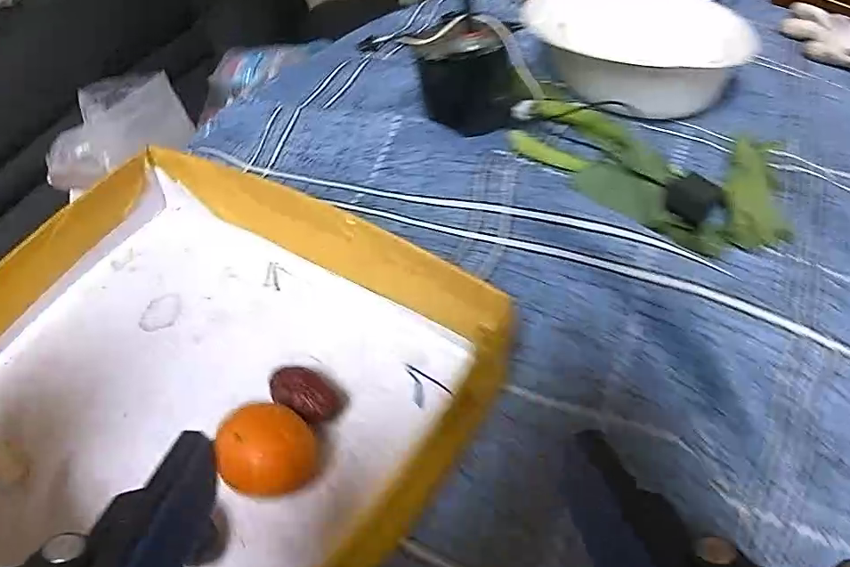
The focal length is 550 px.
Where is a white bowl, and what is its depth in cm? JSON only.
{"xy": [640, 44], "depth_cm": 32.0}
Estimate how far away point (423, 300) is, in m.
0.21
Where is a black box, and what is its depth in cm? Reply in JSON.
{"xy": [466, 84], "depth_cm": 28.6}
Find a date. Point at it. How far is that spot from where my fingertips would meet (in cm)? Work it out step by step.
Where the fingertips would meet: pixel (392, 448), depth ≈ 12.9 cm
Date: pixel (308, 393), depth ≈ 19.4 cm
Ahead = object depth - fingertip depth = 19.4 - 12.9 = 6.5 cm
Right of the fingertips ≈ -3.0 cm
Down from the fingertips ≈ -0.2 cm
Distance = √(ahead² + right² + down²) = √(6.5² + (-3.0)² + (-0.2)²) = 7.2 cm
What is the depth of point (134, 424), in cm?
21.2
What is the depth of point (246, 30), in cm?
99.3
